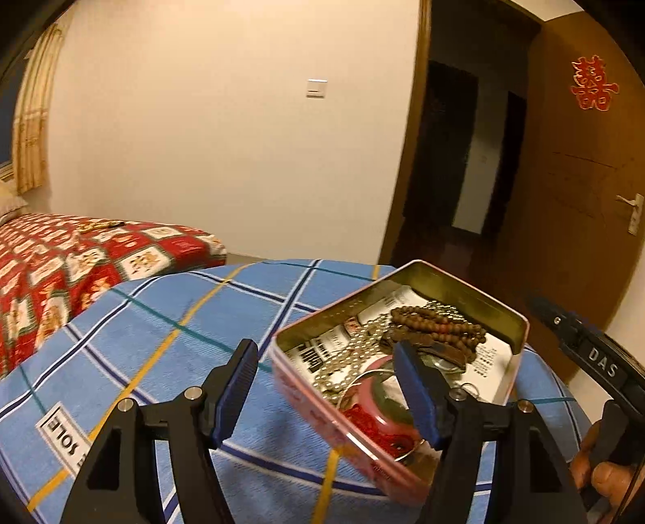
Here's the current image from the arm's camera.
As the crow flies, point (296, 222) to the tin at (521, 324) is 3.9 ft.
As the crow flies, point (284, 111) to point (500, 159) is 8.7 ft.
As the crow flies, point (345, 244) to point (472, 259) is 5.6 ft.
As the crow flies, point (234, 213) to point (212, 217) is 0.5 ft.
